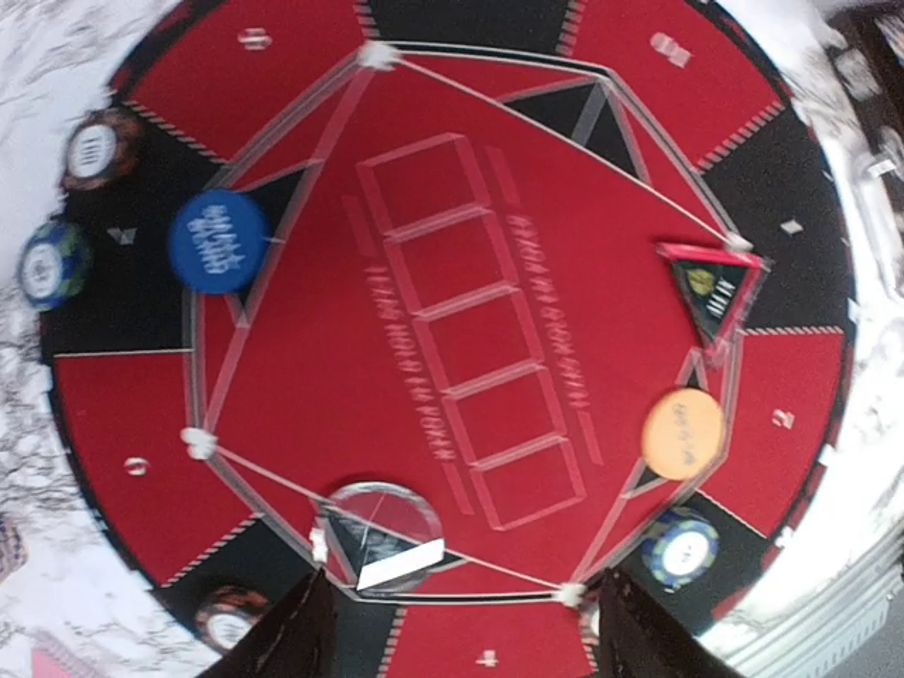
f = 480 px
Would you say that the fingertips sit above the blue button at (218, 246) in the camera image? No
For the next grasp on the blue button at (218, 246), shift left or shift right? Left
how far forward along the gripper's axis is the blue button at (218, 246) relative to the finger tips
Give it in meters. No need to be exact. 0.13 meters
